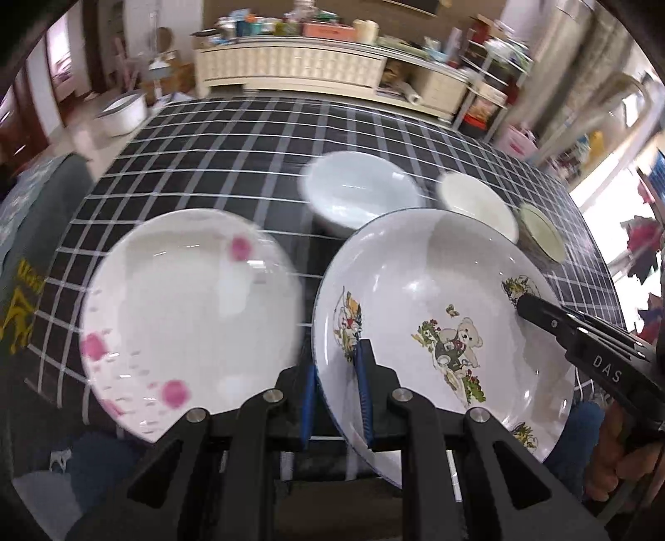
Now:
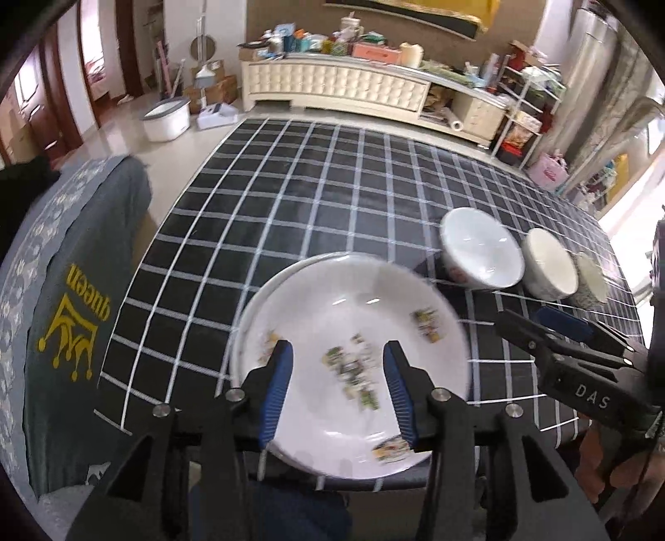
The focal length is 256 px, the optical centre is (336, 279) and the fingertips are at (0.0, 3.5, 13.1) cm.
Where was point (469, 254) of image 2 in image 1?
[352, 202]
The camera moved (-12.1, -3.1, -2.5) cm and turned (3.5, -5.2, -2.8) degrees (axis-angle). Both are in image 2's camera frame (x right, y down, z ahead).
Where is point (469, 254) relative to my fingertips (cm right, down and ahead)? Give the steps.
Match in image 1: (352, 202)
Lens distortion: too large to triangulate
Depth ≈ 29.4 cm
Right of the camera ≈ 17.0 cm
Down from the camera ≈ -3.2 cm
Offset = (right, down, depth) - fingertips = (17.0, -3.2, 29.4) - (0.0, 3.5, 13.1) = (17.0, -6.7, 16.3) cm
Between the fingers? no
